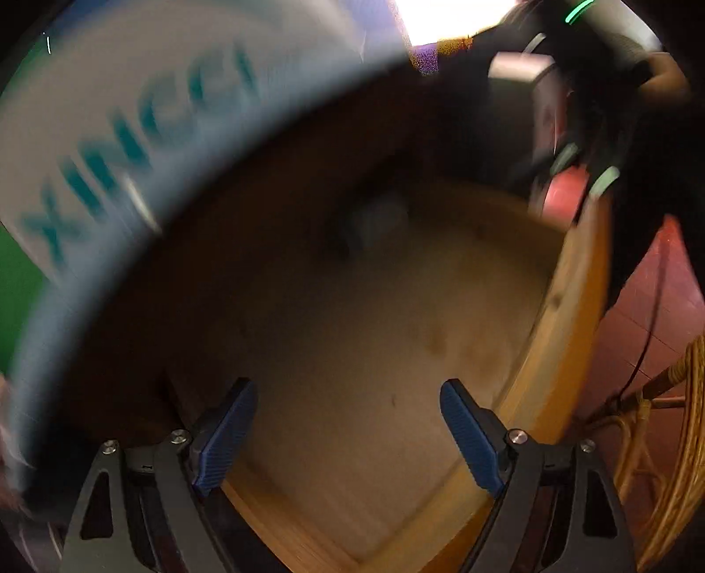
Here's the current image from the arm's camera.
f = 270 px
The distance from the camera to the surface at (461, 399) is 9.6 centimeters.
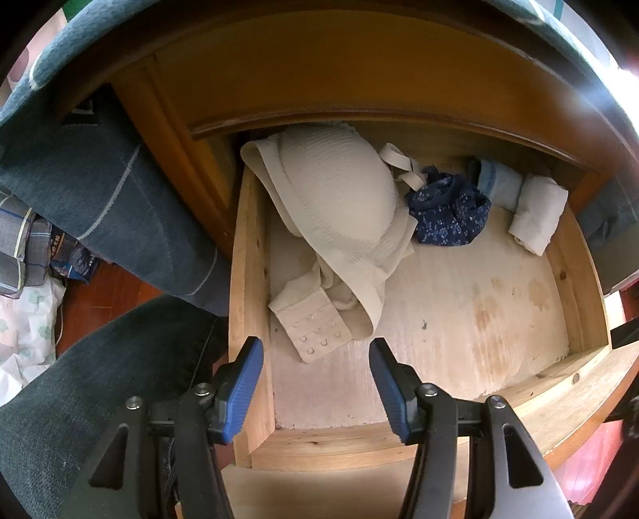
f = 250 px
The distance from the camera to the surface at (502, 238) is 23.0 centimeters.
